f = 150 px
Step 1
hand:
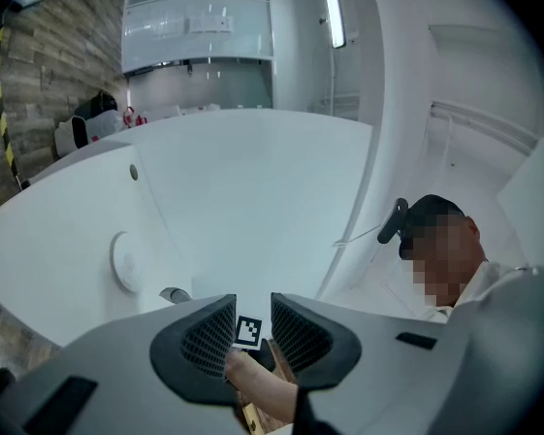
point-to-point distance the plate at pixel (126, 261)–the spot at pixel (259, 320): 0.382 m
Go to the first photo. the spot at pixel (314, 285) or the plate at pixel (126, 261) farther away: the spot at pixel (314, 285)
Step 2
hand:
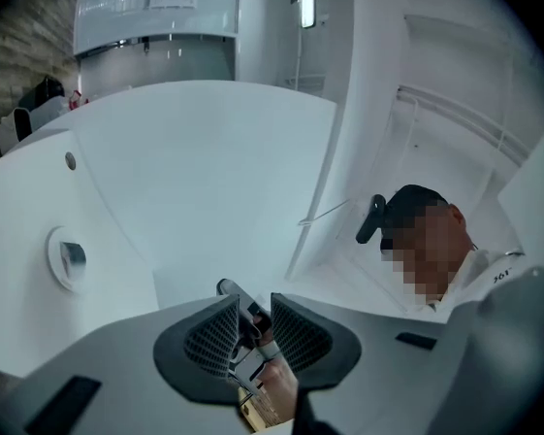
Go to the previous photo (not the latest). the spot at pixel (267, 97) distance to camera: 2.298 m
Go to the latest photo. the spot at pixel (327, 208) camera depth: 1.610 m
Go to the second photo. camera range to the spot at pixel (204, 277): 1.097 m
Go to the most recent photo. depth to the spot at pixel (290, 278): 2.378 m
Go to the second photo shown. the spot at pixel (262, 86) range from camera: 0.562 m
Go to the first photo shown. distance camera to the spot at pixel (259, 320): 0.261 m
